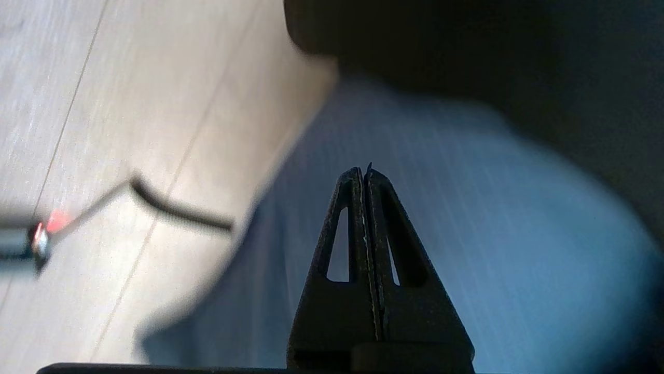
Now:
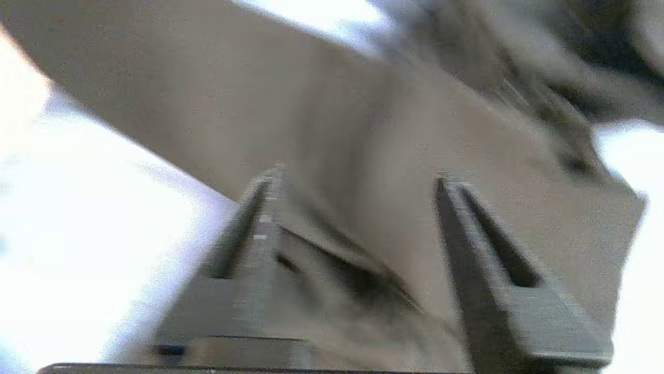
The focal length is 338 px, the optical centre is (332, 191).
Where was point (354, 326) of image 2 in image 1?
out of view
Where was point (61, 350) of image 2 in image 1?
out of view
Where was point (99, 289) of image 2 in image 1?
out of view
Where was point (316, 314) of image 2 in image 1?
out of view
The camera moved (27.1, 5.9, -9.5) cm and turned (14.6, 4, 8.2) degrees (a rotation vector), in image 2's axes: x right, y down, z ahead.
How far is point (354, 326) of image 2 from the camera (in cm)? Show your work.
Same point in image 1: out of view, so can't triangulate
Estimated depth ≈ 29.1 cm
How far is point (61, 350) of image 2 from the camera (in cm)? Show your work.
Same point in image 1: out of view, so can't triangulate
Estimated depth ≈ 23.7 cm
